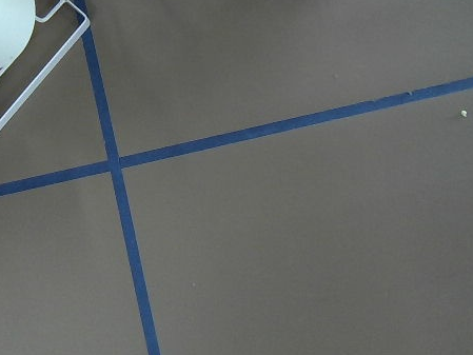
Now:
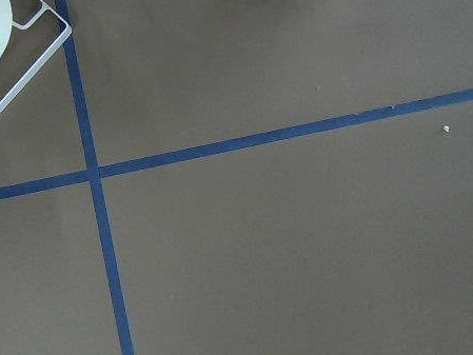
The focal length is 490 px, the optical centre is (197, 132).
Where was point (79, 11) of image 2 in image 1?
[96, 2]
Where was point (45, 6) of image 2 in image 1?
out of view
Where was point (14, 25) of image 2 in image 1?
[35, 18]
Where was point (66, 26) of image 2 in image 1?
[85, 18]
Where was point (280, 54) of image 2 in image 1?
[297, 42]
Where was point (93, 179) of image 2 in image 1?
[114, 169]
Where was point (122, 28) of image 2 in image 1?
[140, 19]
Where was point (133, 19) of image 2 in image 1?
[150, 10]
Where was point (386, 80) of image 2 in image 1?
[402, 66]
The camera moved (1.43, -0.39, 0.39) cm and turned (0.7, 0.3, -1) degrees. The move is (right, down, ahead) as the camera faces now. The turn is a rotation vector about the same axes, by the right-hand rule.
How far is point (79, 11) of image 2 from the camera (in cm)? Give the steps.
Match in image 1: (96, 2)
Lens distortion: small
With the camera's turn undone = (96, 2) rotated by (-0.7, -0.3, 1) degrees = (96, 6)
Shift in x = 96 - 79 = 17 px
Pixels from centre = 96 - 197 = -101 px
Depth = (focal length × move right - pixels from centre × move ahead) / shift = (490 × 1.43 - (-101) × 0.39) / 17 = (700.7 - (-39.39)) / 17 = 740.09 / 17 = 43.5 cm
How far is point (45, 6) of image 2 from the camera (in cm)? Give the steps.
Match in image 1: out of view, so can't triangulate
Estimated depth ≈ 42.6 cm
